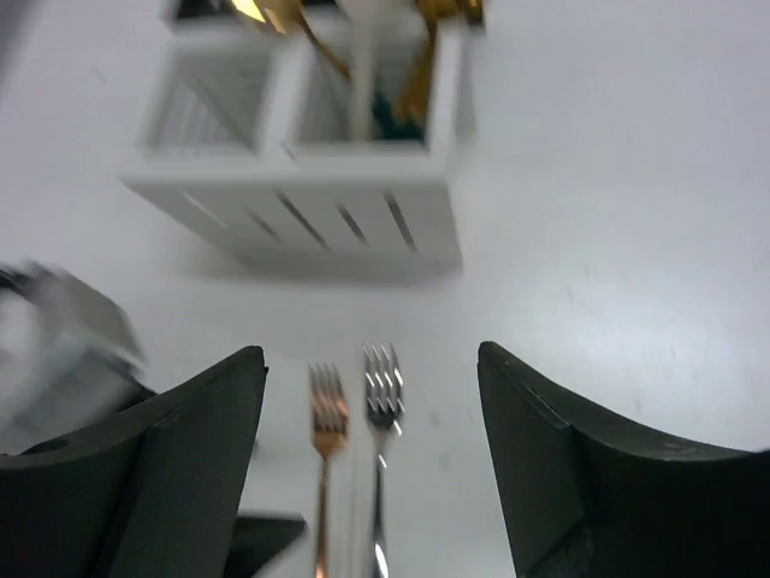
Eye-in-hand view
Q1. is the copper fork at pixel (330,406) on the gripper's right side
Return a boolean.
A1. false

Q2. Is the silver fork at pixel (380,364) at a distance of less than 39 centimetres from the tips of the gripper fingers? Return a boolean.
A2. true

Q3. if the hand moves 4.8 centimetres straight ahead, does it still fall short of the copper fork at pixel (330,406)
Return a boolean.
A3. true

